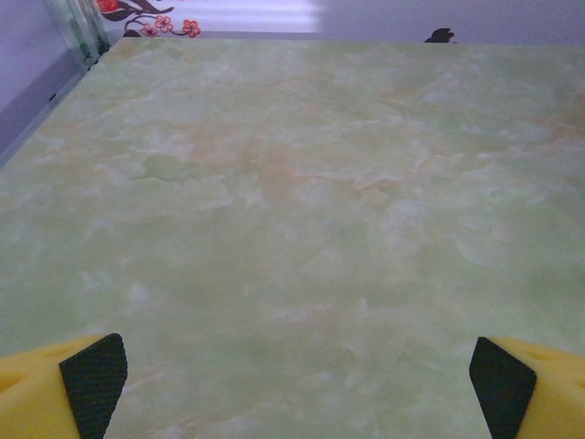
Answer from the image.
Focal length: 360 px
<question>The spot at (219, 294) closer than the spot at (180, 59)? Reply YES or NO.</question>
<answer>YES</answer>
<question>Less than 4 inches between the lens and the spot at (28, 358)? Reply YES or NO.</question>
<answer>YES</answer>
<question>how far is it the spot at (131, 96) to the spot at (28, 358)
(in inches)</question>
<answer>11.3 inches</answer>
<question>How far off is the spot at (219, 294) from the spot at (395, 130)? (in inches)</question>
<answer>7.2 inches</answer>
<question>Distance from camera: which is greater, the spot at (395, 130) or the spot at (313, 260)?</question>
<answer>The spot at (395, 130)</answer>
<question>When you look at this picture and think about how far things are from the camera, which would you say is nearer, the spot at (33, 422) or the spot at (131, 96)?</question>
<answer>The spot at (33, 422)</answer>
